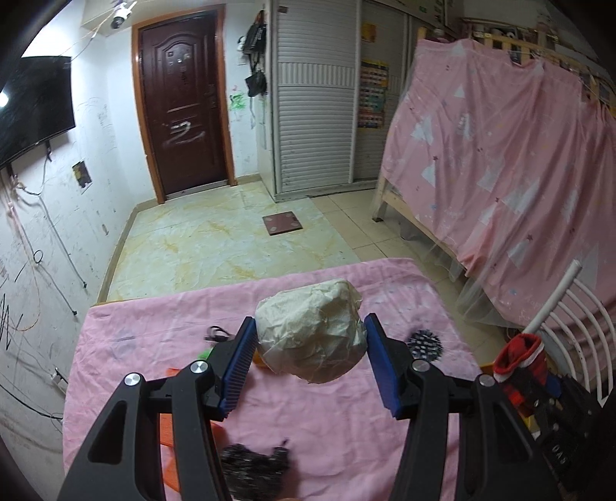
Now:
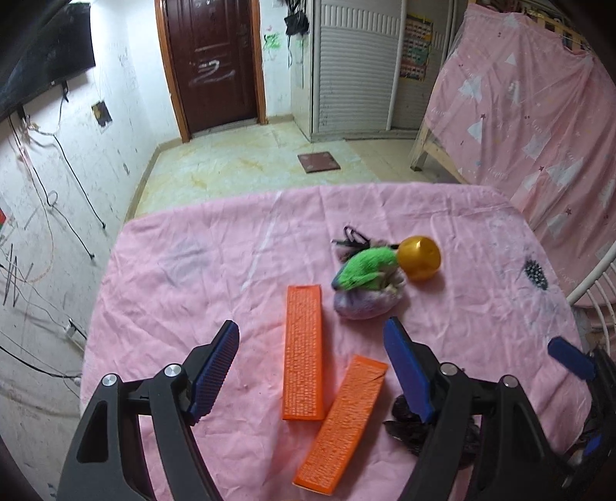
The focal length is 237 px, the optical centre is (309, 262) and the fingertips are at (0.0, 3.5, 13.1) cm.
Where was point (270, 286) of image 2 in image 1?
[166, 365]
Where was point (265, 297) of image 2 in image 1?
[162, 372]
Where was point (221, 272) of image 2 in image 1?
[141, 353]
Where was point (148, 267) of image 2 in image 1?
[102, 345]
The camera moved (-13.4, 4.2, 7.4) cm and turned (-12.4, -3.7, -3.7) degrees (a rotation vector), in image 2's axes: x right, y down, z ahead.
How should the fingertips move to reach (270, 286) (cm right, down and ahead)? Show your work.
Match in image 1: (166, 365)
Lens distortion: too large to triangulate
Depth by eye ≈ 19.0 cm
Right of the camera = (x - centre x) * depth / focal length = (270 - 309) * 19.0 / 237 = -3.1 cm
Down from the camera = (y - centre y) * depth / focal length = (286 - 262) * 19.0 / 237 = 1.9 cm
Offset = (right, down, depth) - fingertips = (-3.1, 1.9, 19.0) - (0.0, 3.5, 13.1) = (-3.1, -1.6, 5.9) cm
Between the fingers? no
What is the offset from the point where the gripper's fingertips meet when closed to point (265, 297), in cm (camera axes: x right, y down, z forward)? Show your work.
Match in image 1: (162, 372)
Lens distortion: too large to triangulate
Depth by eye ≈ 18.4 cm
Right of the camera = (x - centre x) * depth / focal length = (265 - 309) * 18.4 / 237 = -3.4 cm
Down from the camera = (y - centre y) * depth / focal length = (297 - 262) * 18.4 / 237 = 2.7 cm
Offset = (right, down, depth) - fingertips = (-3.4, 2.7, 18.4) - (0.0, 3.5, 13.1) = (-3.4, -0.8, 5.3) cm
Between the fingers? no
